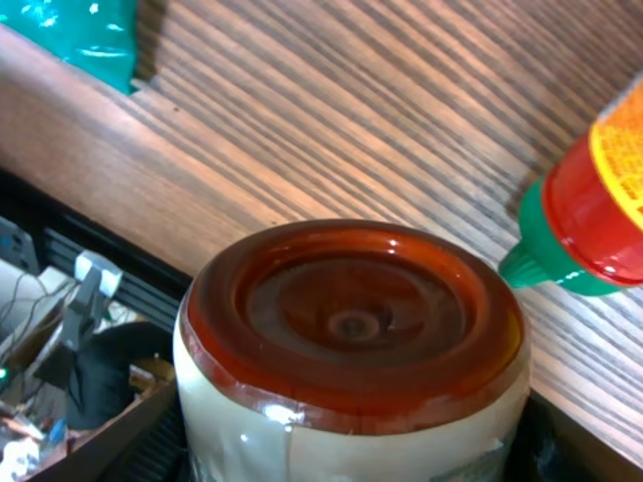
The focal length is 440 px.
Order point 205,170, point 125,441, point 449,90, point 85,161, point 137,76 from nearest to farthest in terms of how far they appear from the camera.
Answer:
point 125,441
point 449,90
point 137,76
point 205,170
point 85,161

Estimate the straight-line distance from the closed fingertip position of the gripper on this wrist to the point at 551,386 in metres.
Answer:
0.190

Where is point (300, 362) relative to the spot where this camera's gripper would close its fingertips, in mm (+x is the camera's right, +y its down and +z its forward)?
(-9, -16, -29)

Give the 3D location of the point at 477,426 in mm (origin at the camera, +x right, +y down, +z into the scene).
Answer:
(23, 27, 61)

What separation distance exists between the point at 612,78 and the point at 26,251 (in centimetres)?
31.1

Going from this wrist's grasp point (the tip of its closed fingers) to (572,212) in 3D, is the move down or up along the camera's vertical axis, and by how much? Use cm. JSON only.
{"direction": "up", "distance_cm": 4.2}

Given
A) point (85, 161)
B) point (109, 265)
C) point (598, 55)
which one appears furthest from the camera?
point (109, 265)

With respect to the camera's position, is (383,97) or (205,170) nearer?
(383,97)

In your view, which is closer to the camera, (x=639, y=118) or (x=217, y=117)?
(x=639, y=118)

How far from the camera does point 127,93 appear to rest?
0.172 m

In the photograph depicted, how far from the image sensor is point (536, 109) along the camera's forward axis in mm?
126

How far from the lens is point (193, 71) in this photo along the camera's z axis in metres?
0.164

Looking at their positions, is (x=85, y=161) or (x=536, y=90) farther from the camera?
(x=85, y=161)

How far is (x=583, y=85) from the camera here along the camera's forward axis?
11.6 centimetres

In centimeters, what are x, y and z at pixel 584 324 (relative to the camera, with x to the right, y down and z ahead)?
(11.8, 3.8, 18.7)

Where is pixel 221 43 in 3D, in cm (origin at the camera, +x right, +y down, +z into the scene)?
(-3.4, -6.8, 15.0)

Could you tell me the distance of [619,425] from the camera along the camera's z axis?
23.6 cm

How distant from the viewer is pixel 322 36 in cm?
13.5

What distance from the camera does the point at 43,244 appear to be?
277 mm

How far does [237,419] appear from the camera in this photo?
0.204ft

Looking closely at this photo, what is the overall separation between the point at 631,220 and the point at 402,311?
0.190 feet

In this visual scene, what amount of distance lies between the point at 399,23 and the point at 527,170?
0.064m

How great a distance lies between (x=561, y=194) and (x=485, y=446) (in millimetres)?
74

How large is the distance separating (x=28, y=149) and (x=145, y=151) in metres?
0.085

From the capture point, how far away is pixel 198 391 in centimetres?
6.7

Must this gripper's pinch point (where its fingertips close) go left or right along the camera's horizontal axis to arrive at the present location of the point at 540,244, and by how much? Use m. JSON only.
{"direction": "right", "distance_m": 0.057}

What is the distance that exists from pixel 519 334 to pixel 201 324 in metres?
0.053
